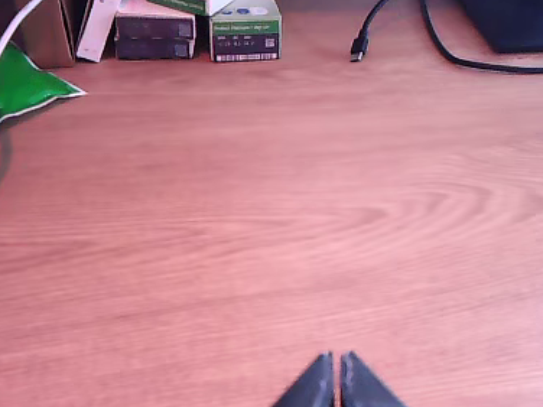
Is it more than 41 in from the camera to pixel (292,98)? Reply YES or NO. NO
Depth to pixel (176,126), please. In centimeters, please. It's about 44.5 cm away.
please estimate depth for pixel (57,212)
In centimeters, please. The camera is 37.7 cm from pixel (57,212).
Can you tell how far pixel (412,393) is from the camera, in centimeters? The camera is 27.9 cm from pixel (412,393).
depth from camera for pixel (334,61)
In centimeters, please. 51.5 cm.
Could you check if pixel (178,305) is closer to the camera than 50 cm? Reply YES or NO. YES
